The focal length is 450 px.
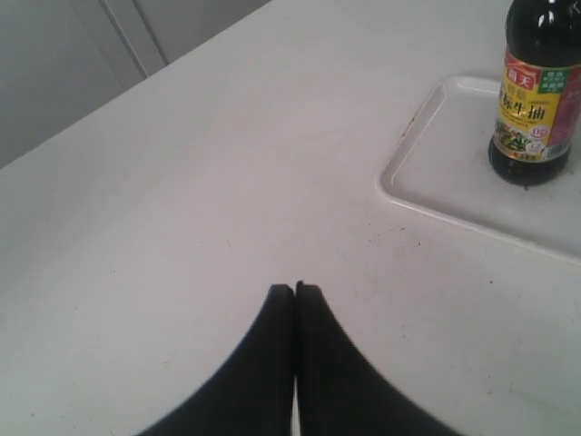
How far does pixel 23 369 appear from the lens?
1.338 feet

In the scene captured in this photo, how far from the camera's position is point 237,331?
382 mm

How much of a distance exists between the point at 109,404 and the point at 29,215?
0.932 ft

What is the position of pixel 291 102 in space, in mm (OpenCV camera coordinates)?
(4, -122, 572)

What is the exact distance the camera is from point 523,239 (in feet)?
1.225

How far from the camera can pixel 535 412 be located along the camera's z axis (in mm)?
292

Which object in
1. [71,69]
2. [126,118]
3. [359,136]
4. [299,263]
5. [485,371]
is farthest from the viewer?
[71,69]

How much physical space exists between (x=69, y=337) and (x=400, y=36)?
0.528m

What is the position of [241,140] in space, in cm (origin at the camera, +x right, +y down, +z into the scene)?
(-5.9, -7.0, 54.7)

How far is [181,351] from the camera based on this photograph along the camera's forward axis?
15.06 inches

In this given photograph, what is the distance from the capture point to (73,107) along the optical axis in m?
1.027

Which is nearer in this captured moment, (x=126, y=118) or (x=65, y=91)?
(x=126, y=118)

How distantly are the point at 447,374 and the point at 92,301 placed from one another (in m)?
0.328

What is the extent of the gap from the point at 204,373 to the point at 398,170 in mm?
265

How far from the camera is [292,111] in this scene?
561mm

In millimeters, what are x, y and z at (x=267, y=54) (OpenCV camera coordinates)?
(-32, -211, 659)

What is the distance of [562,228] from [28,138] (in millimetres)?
1031

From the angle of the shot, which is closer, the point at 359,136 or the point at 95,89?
the point at 359,136

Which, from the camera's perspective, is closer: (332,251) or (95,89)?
(332,251)

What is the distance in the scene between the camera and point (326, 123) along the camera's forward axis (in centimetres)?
53.0

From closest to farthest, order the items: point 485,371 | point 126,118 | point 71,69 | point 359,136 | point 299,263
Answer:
point 485,371 → point 299,263 → point 359,136 → point 126,118 → point 71,69

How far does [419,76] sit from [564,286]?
297mm

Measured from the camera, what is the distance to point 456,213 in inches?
16.03
